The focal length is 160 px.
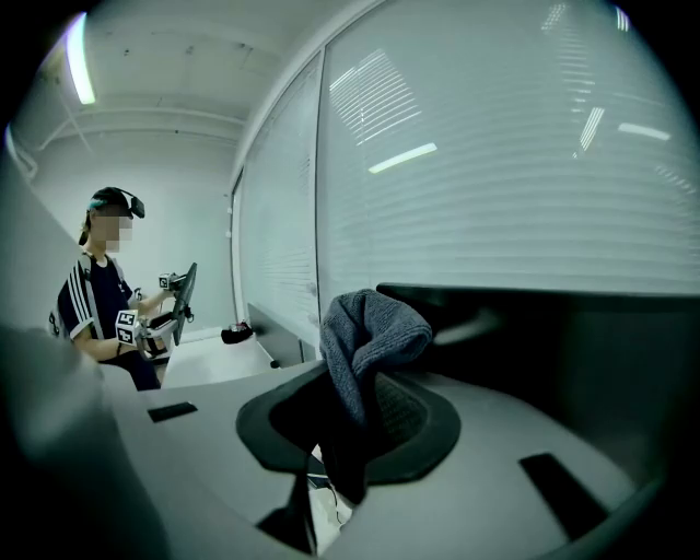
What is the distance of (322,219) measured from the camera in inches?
18.73

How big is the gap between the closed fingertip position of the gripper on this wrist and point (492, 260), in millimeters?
252

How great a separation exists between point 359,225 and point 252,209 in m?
1.045

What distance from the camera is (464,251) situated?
0.755ft

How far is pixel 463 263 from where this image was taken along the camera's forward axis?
23.3 centimetres

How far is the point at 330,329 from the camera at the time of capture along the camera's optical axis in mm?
101

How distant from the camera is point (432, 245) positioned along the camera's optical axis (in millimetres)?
267

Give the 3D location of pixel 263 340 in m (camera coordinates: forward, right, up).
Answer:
(0.904, -0.532, -0.386)

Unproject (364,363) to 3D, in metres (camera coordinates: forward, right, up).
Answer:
(0.087, 0.008, -0.049)

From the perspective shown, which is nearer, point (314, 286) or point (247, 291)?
point (314, 286)

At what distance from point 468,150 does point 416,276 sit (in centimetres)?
24.2

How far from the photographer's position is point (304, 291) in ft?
1.801

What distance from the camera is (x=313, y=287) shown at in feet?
1.597

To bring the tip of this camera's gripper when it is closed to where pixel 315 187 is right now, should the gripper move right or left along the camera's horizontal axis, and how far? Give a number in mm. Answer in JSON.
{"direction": "left", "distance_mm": 101}

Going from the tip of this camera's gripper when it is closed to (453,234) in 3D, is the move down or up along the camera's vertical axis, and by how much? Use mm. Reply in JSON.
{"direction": "up", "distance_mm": 124}

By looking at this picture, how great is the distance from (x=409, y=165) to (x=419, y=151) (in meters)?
0.035

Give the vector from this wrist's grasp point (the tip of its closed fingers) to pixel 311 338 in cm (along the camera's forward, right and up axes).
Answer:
(43.4, -12.7, -15.7)

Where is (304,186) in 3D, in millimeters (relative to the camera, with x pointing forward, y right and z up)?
(521, -158, 318)

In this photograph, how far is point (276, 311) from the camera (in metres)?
0.758

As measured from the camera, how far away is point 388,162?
307mm

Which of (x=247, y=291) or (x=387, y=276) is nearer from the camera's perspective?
(x=387, y=276)

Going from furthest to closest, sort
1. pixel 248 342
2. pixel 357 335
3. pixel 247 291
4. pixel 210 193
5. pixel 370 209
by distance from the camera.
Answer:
pixel 210 193, pixel 247 291, pixel 248 342, pixel 370 209, pixel 357 335

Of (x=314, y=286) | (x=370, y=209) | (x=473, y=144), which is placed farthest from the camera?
(x=314, y=286)

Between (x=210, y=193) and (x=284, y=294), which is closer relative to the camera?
(x=284, y=294)

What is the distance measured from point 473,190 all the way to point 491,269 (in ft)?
0.417

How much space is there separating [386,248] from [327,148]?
0.393 meters

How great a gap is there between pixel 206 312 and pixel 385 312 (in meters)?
2.762
